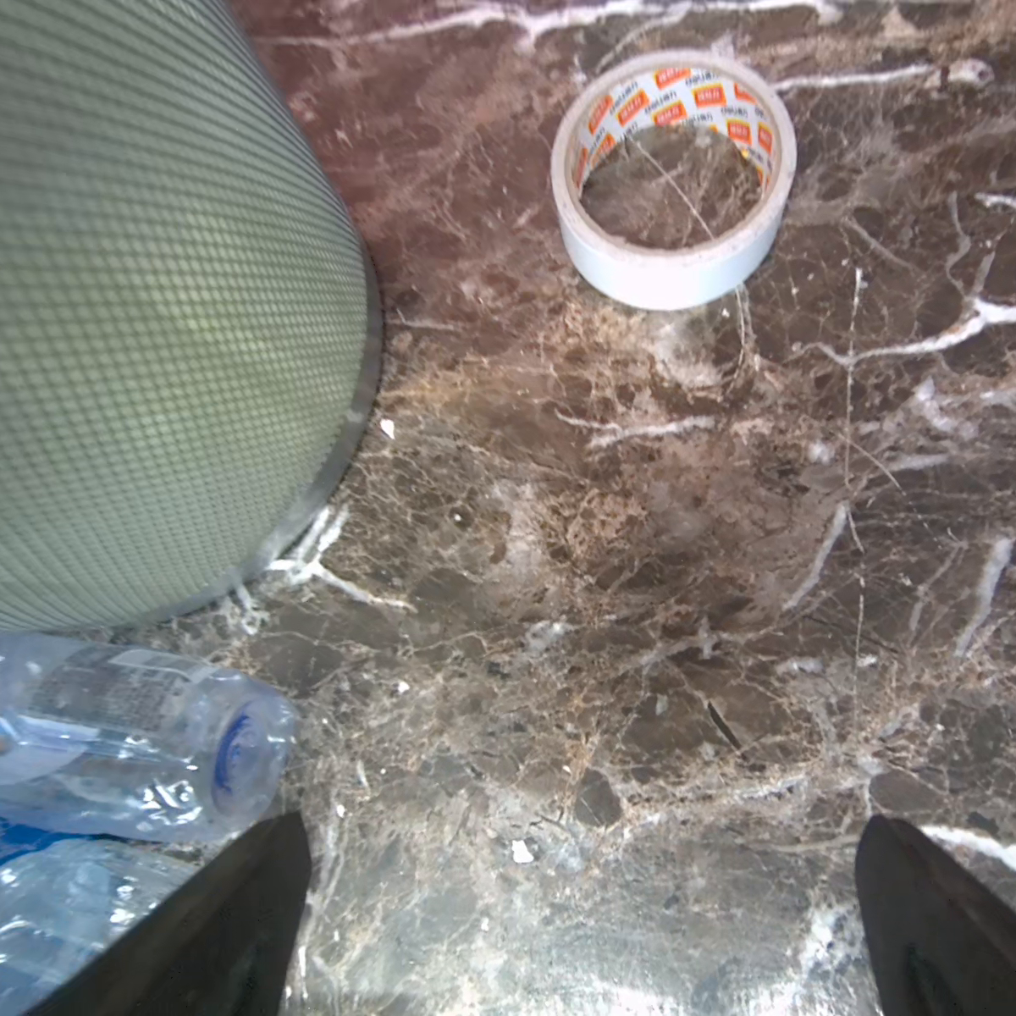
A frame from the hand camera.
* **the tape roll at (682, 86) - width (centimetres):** 9.1
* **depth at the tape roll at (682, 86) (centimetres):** 23.0
